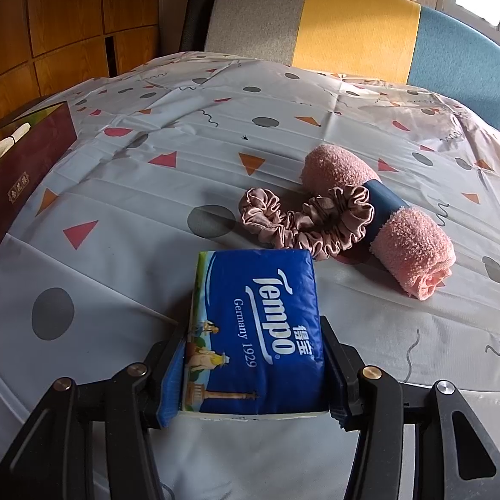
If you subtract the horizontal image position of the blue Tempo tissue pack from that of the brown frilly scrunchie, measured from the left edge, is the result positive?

yes

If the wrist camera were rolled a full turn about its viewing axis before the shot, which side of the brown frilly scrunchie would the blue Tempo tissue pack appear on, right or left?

left

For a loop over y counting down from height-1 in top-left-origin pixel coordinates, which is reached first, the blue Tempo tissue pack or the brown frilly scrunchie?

the blue Tempo tissue pack

